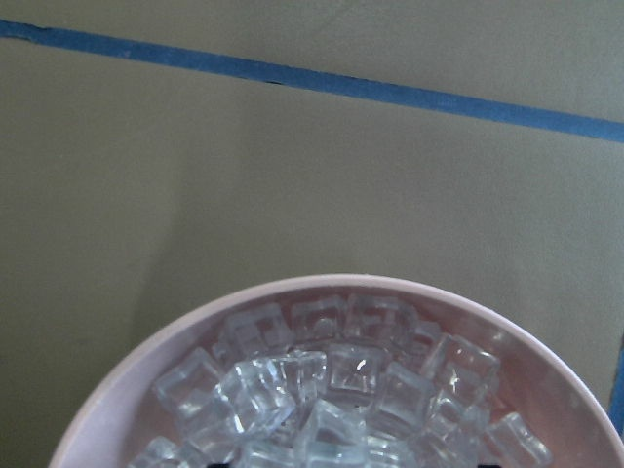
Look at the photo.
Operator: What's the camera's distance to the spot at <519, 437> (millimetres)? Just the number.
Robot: 186
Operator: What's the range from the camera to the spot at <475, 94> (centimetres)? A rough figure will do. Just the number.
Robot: 24
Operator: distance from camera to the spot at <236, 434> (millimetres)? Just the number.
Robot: 179
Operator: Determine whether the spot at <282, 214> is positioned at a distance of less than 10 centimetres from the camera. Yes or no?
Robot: no
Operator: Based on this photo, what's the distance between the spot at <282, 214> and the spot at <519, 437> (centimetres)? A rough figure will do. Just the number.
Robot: 15
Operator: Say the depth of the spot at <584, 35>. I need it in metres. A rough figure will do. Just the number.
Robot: 0.24
